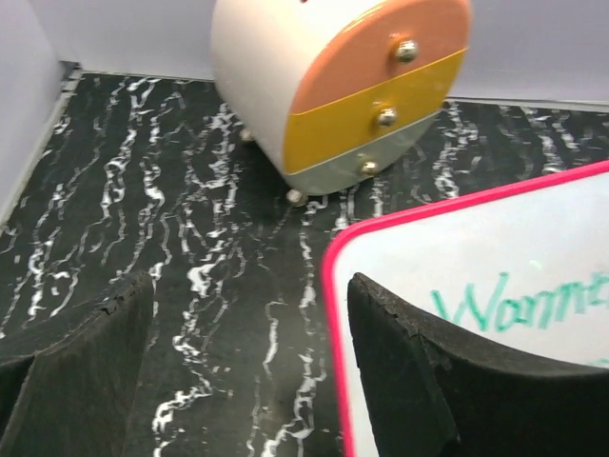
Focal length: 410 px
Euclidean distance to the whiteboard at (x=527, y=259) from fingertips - 186 mm.
